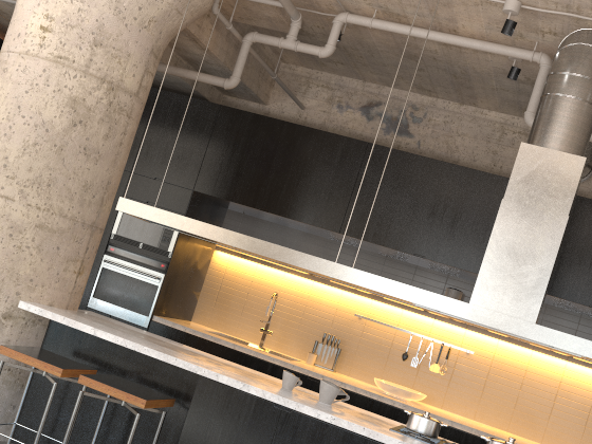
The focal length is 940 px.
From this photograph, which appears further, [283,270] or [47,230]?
[283,270]

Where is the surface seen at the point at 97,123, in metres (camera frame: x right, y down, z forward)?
(-1.33, -0.66, 6.21)

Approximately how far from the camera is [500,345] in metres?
8.79

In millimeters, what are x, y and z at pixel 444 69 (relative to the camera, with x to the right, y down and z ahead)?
(1277, -1320, 8283)

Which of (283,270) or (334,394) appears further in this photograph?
(283,270)

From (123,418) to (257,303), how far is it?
358cm

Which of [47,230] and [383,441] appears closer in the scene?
[383,441]

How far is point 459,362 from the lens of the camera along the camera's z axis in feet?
29.1

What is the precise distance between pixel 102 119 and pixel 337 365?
13.0ft

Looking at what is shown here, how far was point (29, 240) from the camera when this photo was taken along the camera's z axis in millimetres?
6043

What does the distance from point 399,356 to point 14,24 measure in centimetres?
475

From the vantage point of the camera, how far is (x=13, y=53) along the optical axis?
20.4 ft

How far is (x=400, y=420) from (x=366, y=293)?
161 cm

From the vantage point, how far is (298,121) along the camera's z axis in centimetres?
965

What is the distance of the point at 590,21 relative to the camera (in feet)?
20.5

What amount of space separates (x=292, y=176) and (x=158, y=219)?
2.67 metres

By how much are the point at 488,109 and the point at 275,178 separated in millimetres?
2222

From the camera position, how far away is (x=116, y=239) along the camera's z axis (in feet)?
29.0

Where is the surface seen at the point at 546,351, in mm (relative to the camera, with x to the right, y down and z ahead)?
(2260, 1179, 8689)

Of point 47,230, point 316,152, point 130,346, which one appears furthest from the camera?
point 316,152

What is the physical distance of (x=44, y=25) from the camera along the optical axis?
20.1ft

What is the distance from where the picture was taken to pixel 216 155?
8705mm

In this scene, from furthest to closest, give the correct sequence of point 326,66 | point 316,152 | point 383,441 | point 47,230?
point 326,66
point 316,152
point 47,230
point 383,441
